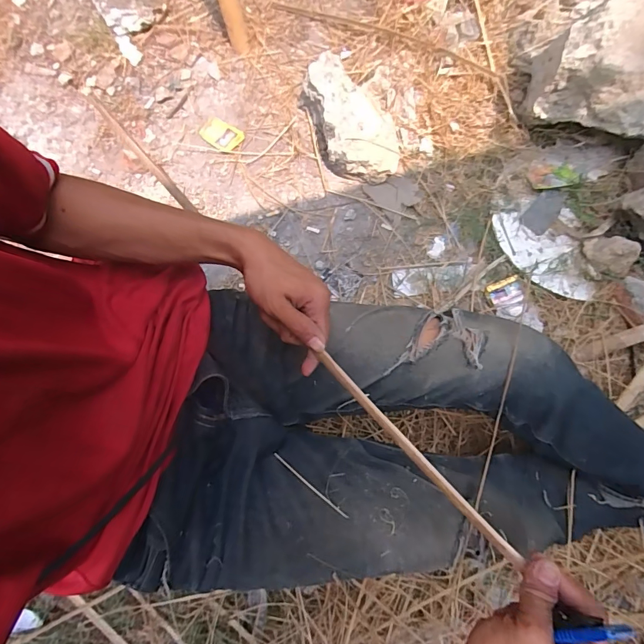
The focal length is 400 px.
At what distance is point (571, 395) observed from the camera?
50.9cm

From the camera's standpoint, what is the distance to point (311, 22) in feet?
3.41

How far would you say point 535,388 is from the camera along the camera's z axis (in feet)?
1.62

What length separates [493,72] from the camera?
0.96 m

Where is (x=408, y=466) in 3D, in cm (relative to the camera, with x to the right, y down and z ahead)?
(11.6, 19.5, 54.7)

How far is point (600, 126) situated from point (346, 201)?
53.0 cm

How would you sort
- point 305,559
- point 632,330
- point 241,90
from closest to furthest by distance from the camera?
point 305,559 < point 632,330 < point 241,90

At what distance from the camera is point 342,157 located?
88.8cm

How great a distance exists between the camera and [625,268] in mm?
806

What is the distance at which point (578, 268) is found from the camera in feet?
2.74

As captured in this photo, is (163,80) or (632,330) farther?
(163,80)

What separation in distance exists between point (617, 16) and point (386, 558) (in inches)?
38.96

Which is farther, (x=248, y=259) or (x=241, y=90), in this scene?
(x=241, y=90)

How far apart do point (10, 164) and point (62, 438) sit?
0.23m

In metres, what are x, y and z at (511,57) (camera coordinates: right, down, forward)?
(0.455, -0.636, 0.973)

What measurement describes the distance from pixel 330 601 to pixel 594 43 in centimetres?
107.9

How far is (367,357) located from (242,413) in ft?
0.54

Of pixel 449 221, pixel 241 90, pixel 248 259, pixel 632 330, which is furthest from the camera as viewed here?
pixel 241 90

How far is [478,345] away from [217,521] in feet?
1.18

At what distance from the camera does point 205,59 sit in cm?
101.9

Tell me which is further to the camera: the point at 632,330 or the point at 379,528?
the point at 632,330

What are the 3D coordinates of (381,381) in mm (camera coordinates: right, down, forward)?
(74, 74, 505)

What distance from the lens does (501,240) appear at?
873 mm
